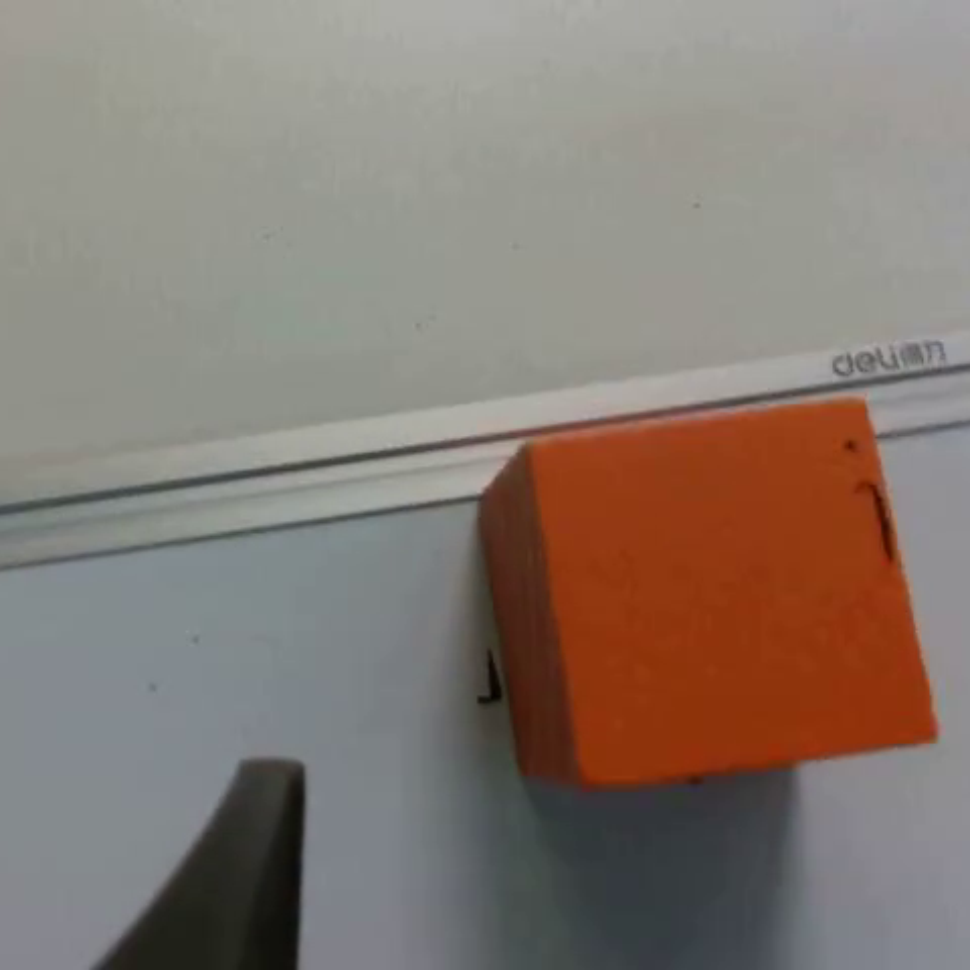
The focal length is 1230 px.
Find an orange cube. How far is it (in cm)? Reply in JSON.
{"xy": [700, 591], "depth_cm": 17.2}
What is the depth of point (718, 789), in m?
0.22
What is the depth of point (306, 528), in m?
0.23
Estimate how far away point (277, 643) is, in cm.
22.1
